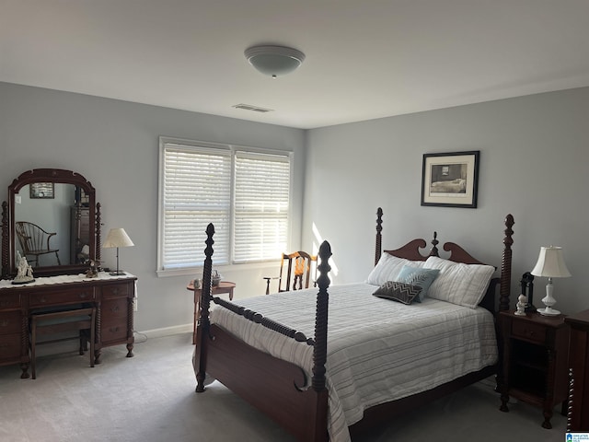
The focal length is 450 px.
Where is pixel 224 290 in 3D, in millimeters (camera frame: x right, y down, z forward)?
(-753, 744, 4828)

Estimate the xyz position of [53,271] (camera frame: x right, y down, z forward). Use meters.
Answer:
(-2.27, 0.47, 4.25)

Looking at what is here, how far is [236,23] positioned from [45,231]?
9.65 ft

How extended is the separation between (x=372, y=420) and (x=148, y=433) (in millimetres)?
1462

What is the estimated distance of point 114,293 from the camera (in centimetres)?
422

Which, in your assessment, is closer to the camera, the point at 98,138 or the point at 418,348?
the point at 418,348

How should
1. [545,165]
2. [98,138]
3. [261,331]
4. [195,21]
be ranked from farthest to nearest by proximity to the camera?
1. [98,138]
2. [545,165]
3. [261,331]
4. [195,21]

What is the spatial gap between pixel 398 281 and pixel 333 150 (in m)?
2.11

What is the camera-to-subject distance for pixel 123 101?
4598mm

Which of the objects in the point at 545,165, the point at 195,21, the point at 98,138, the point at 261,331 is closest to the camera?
the point at 195,21

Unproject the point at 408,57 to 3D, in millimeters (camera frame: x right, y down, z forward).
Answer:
(738, -1061, 2930)

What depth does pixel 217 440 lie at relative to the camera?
115 inches

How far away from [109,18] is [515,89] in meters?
3.07

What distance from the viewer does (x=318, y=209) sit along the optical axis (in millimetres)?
5828

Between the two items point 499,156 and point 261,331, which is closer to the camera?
point 261,331

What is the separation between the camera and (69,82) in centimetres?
388

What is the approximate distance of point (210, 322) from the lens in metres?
3.64

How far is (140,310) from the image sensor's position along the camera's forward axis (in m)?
4.82

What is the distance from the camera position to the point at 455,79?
3.43 meters

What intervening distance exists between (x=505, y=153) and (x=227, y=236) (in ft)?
10.3

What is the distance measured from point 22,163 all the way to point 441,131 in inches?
156

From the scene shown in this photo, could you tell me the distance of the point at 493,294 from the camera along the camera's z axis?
12.9 feet
